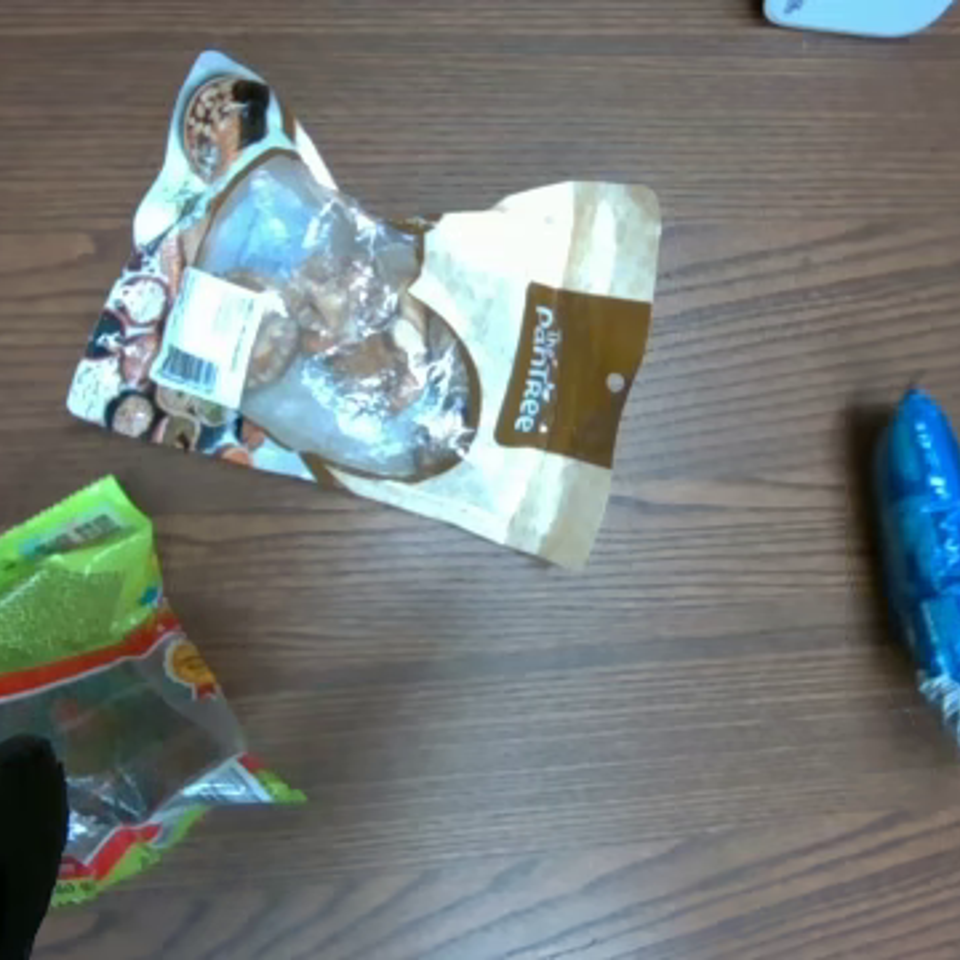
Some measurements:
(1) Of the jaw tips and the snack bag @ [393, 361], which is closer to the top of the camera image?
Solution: The snack bag @ [393, 361].
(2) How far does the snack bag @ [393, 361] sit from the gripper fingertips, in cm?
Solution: Approx. 27.6 cm.
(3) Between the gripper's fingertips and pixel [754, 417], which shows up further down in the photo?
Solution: The gripper's fingertips.
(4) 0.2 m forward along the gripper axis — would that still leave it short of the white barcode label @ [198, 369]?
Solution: Yes.
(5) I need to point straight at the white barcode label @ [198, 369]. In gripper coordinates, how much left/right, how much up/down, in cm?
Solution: Left by 12.3 cm; down by 3.9 cm.
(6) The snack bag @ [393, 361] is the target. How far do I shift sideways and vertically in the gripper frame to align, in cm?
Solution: Left by 4.7 cm; down by 3.9 cm.
